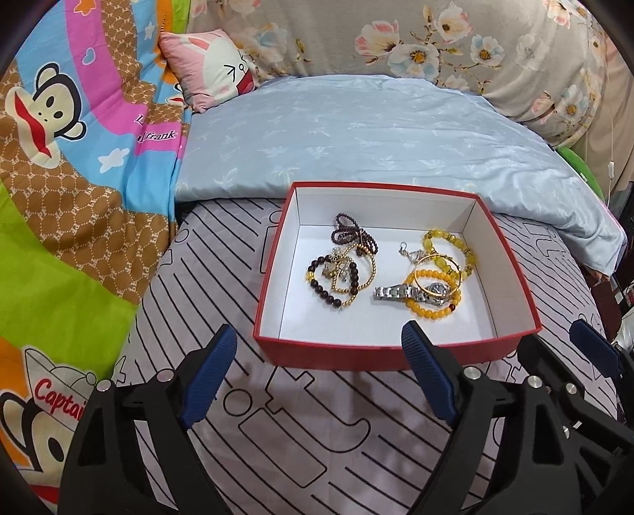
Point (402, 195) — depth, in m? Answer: 0.262 metres
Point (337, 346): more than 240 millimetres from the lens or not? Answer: no
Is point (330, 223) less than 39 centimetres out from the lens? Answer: yes
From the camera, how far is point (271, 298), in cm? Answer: 18.6 centimetres
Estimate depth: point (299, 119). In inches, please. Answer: 18.7 inches
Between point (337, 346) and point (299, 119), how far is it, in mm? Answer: 492 millimetres
